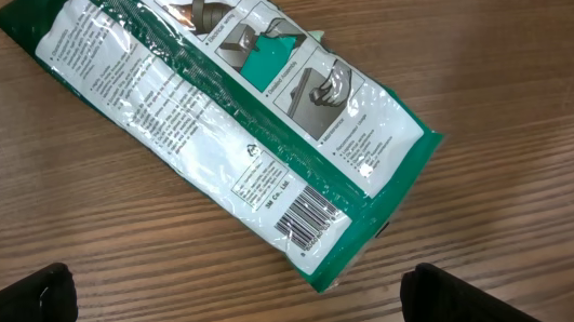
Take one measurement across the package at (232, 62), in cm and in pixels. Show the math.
Real size ~ 12.1 cm
Edges: (158, 154), (277, 8)
Size in pixels = sqrt((277 - 158)**2 + (154 - 8)**2) = 188 px
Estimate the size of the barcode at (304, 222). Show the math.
Real size ~ 3.4 cm
Edges: (291, 239), (324, 199)
Size in pixels = sqrt((324 - 291)**2 + (239 - 199)**2) = 52 px
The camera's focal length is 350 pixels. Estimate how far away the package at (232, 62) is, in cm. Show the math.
Distance = focal length * real size / size in pixels = 350 * 12.1 / 188 = 22.5 cm
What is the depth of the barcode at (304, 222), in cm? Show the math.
Distance = focal length * real size / size in pixels = 350 * 3.4 / 52 = 22.9 cm
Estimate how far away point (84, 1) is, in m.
0.21
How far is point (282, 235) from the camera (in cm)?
23.1
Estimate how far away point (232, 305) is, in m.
0.26
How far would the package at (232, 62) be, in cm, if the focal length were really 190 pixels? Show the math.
Distance = focal length * real size / size in pixels = 190 * 12.1 / 188 = 12.2 cm
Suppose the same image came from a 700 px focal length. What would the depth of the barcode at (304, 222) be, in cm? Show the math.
Distance = focal length * real size / size in pixels = 700 * 3.4 / 52 = 45.8 cm
